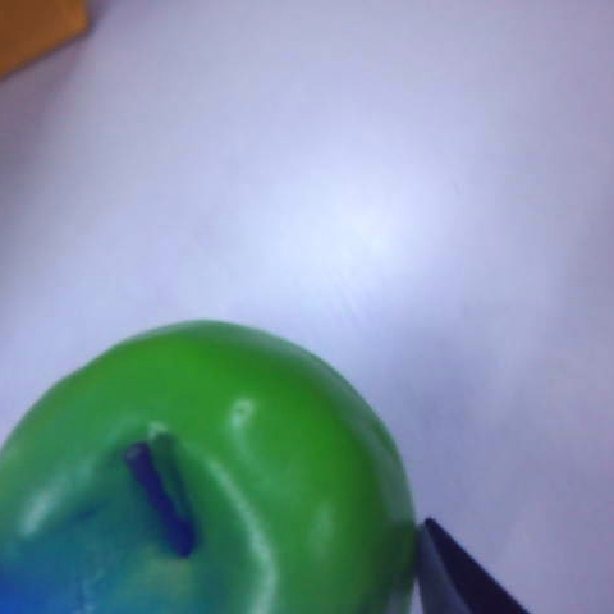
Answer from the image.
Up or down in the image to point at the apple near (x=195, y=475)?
Up.

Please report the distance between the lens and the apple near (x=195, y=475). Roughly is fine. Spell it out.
Eight centimetres.

